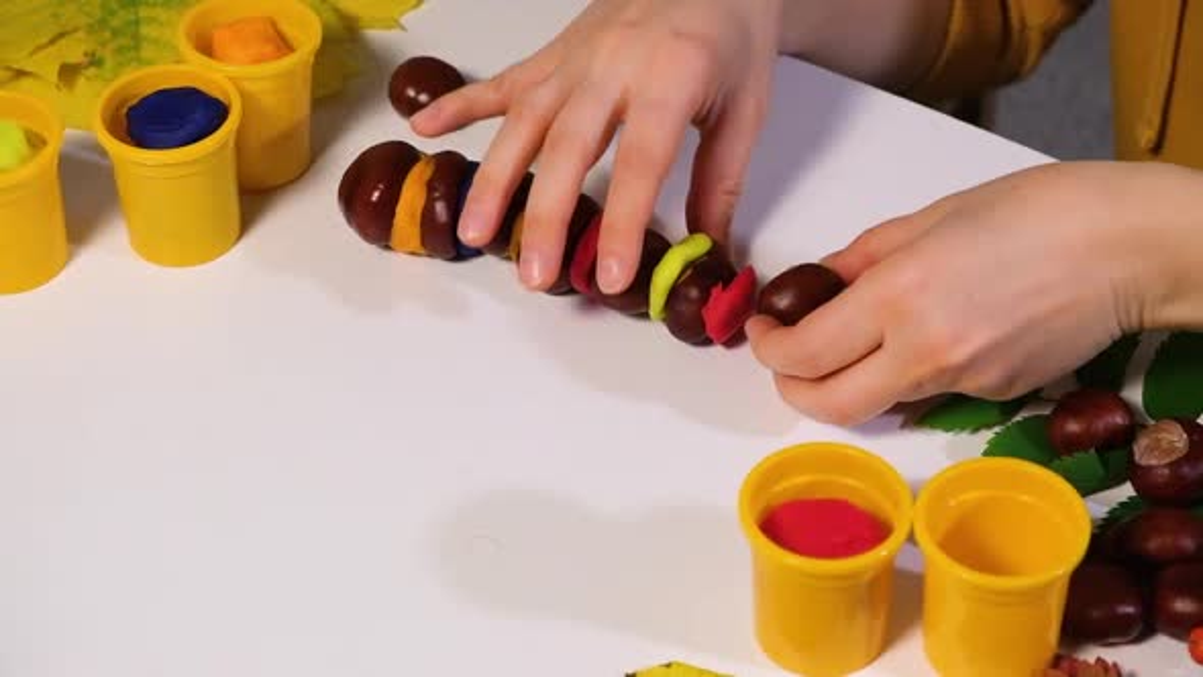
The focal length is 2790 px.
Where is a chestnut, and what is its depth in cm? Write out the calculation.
Location: (376, 188)
Edges: (359, 235), (394, 141)
Size in pixels = √((394 − 359)² + (235 − 141)²) = 100 px
Actual size ≈ 3.0 cm
Distance = focal length × actual size / size in pixels = 2790 × 3.0 / 100 = 83.7 cm
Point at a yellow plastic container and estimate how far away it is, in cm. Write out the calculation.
Location: (174, 178)
Edges: (149, 68), (196, 264)
Size in pixels = √((196 − 149)² + (264 − 68)²) = 202 px
Actual size ≈ 6.0 cm
Distance = focal length × actual size / size in pixels = 2790 × 6.0 / 202 = 82.9 cm
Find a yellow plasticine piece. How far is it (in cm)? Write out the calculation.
Location: (412, 209)
Edges: (402, 251), (423, 155)
Size in pixels = √((423 − 402)² + (251 − 155)²) = 98 px
Actual size ≈ 2.9 cm
Distance = focal length × actual size / size in pixels = 2790 × 2.9 / 98 = 82.6 cm
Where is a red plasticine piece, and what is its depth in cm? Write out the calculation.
Location: (824, 529)
Edges: (761, 523), (887, 533)
Size in pixels = √((887 − 761)² + (533 − 523)²) = 126 px
Actual size ≈ 3.3 cm
Distance = focal length × actual size / size in pixels = 2790 × 3.3 / 126 = 73.1 cm
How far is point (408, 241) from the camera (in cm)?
83.3
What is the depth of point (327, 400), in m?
0.791
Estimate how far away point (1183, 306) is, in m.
0.782
